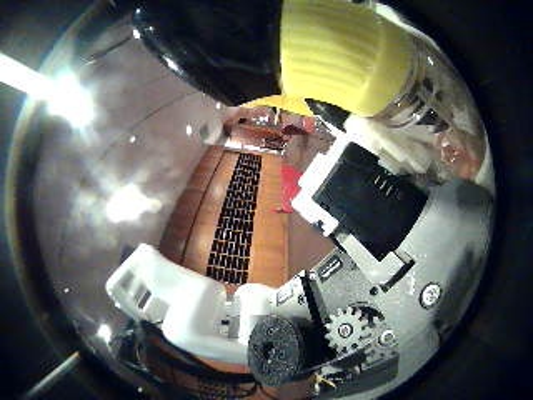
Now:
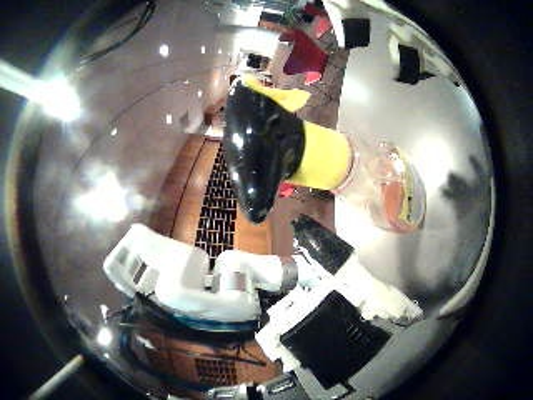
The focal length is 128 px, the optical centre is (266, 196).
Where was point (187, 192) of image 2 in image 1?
[205, 202]
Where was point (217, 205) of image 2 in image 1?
[234, 216]
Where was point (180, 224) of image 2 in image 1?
[196, 233]
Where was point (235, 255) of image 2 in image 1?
[257, 292]
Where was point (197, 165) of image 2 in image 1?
[215, 176]
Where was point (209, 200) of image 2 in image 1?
[226, 211]
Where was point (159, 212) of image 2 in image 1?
[174, 222]
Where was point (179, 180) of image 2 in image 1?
[197, 190]
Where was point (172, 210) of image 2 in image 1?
[188, 221]
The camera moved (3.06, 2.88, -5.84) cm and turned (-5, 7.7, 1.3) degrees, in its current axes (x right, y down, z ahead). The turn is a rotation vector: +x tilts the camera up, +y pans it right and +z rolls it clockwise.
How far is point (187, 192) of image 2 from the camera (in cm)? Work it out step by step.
Match in image 1: (205, 202)
Lens distortion: too large to triangulate
Depth by eye ≈ 283.4 cm
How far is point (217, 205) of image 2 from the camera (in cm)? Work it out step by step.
Match in image 1: (234, 216)
Lens distortion: small
Without the rotation = (234, 216) rotated by (5, -7.7, -1.3) degrees = (216, 206)
Parallax in x = 216 − 217 = -1 px, too small to triangulate
Depth by eye ≈ 288.1 cm
